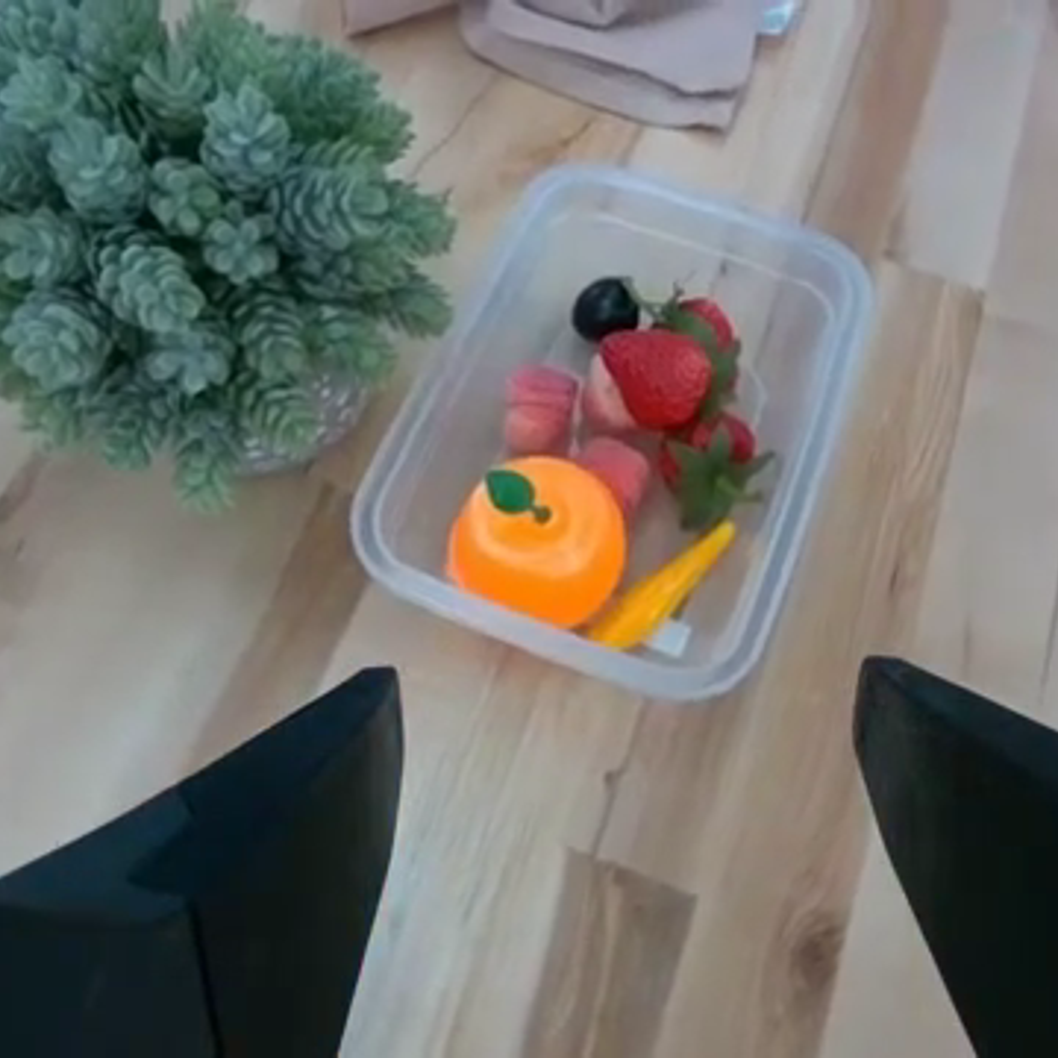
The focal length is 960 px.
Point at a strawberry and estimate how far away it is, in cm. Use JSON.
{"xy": [656, 362], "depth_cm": 30.4}
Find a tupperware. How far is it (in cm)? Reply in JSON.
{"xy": [603, 221], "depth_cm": 38.8}
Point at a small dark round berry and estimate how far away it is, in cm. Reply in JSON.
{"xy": [603, 312], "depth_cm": 34.5}
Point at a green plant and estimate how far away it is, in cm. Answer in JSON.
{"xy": [160, 236], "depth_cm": 23.1}
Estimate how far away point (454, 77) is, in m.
0.426
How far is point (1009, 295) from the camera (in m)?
0.382
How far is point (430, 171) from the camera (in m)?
0.401
